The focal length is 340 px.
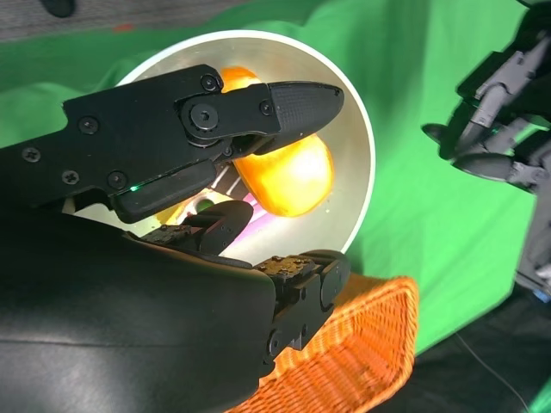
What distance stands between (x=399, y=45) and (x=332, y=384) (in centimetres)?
39.6

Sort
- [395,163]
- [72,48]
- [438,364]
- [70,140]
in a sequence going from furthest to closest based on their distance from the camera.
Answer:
[438,364] → [395,163] → [72,48] → [70,140]

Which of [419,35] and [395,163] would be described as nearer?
[419,35]

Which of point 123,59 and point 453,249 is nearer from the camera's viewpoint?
point 123,59

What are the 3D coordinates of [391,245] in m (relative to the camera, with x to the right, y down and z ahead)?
(0.145, 0.053, 0.436)

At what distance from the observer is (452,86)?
368 mm

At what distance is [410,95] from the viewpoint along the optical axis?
1.142 feet

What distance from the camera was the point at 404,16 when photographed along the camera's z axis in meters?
0.307

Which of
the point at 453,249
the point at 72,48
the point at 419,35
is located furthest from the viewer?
the point at 453,249

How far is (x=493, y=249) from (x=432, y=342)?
199mm

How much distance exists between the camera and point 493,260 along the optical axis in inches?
22.61

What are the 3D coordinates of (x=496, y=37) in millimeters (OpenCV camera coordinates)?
(242, -188, 369)

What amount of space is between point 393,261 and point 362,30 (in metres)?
0.291

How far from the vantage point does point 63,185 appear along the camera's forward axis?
6.4 cm

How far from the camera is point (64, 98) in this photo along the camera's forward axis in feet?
0.708

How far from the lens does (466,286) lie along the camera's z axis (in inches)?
22.33

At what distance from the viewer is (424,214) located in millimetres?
440

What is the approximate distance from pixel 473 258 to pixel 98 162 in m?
0.600

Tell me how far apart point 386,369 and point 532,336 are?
0.660m

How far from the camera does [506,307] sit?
906mm

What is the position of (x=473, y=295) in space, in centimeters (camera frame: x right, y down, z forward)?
(34.6, 16.2, 59.3)

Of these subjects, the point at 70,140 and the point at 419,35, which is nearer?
the point at 70,140

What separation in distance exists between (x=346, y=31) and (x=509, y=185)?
1.241 feet
